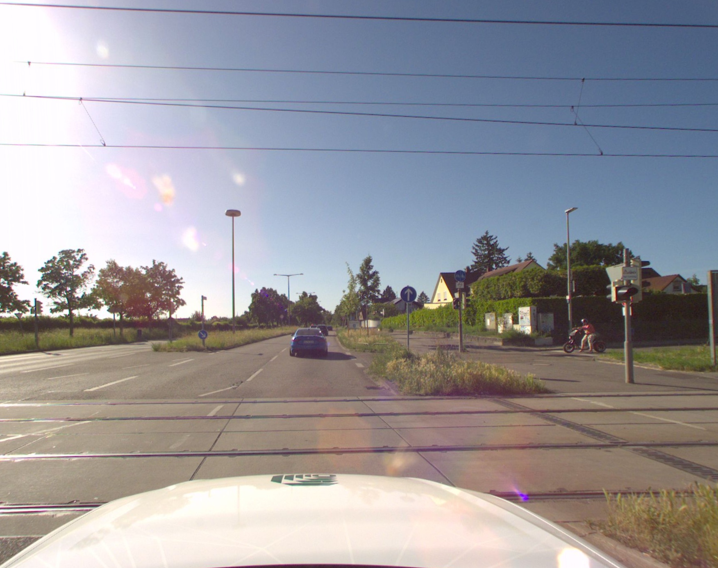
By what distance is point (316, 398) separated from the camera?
8523mm

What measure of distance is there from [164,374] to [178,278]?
55242mm

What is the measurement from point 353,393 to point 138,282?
5413 cm

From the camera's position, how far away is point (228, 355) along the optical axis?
1946cm

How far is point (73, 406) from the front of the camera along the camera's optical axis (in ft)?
23.4

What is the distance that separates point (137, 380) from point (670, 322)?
1083 inches

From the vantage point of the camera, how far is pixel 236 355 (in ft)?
64.4

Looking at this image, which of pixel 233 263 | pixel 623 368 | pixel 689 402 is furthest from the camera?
pixel 233 263

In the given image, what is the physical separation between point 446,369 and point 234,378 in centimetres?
619

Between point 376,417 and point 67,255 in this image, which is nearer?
point 376,417

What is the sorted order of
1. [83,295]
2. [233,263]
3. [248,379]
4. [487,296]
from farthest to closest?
[83,295] > [233,263] > [487,296] > [248,379]

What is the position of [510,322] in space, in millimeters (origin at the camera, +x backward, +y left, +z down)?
(-26397, -9112, 2462)

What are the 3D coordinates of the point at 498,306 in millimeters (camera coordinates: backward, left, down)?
(-28323, -9048, 1619)

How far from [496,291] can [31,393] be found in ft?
94.5

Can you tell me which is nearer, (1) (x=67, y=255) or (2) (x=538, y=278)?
(2) (x=538, y=278)

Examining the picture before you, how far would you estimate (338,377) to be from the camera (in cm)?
1214

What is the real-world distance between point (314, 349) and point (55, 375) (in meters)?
10.3

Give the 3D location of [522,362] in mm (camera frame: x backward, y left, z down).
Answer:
(-16406, -6167, 3069)

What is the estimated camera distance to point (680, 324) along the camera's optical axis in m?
24.9

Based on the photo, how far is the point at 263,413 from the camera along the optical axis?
688 centimetres

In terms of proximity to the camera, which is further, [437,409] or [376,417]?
[437,409]

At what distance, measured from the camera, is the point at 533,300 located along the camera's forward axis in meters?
24.9

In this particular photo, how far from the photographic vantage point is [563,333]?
23.7m
